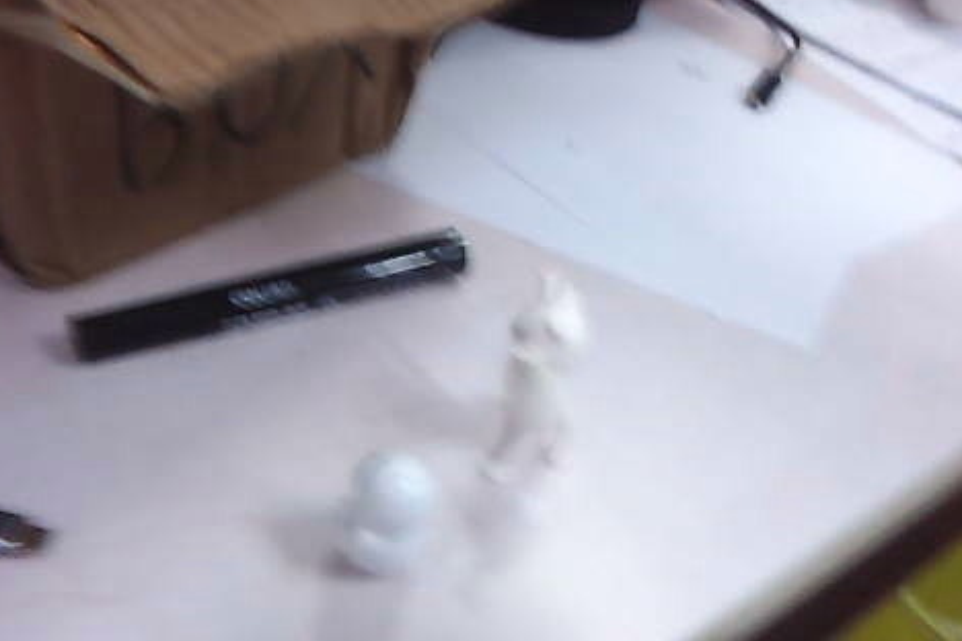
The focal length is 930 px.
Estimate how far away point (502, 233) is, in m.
0.38
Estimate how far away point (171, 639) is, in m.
0.23
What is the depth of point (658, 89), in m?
0.50
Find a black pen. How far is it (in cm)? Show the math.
Location: (270, 292)
Edges: (70, 342), (469, 251)
Apparent size = sqrt((469 - 70)^2 + (342 - 251)^2) = 409 px
Actual size: about 14.0 cm
Distance from the camera = focal length * actual size / apparent size = 930 * 14.0 / 409 = 31.8 cm
